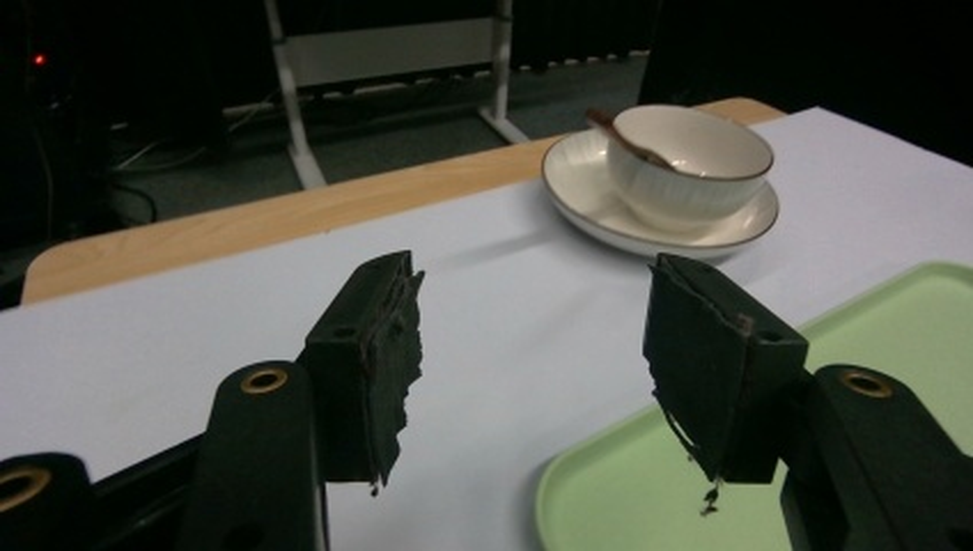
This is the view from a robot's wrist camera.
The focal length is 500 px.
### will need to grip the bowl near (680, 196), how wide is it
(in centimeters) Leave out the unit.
10.1

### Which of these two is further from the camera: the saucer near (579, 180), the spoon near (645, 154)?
saucer

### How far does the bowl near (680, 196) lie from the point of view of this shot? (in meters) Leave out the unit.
0.328

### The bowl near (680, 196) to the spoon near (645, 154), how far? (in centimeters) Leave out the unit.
3.7

